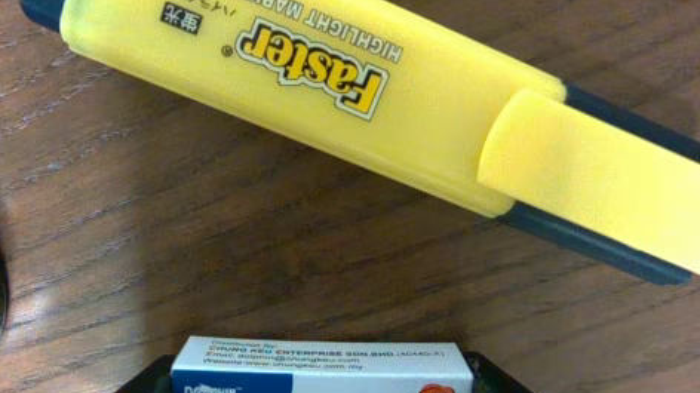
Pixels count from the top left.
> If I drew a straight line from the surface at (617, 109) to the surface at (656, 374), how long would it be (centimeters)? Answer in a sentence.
Measured point to point, the surface at (617, 109) and the surface at (656, 374) are 5.8 cm apart.
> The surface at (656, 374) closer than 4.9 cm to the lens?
no
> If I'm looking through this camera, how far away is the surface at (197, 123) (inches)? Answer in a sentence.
The surface at (197, 123) lies at roughly 3.4 in from the camera.
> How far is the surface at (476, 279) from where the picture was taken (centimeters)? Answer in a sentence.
The surface at (476, 279) is at a depth of 9.4 cm.
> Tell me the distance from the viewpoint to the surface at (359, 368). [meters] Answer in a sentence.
Along the camera's viewing axis, the surface at (359, 368) is 0.081 m out.
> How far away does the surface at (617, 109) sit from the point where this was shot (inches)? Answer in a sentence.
The camera sees the surface at (617, 109) at a depth of 3.1 in.
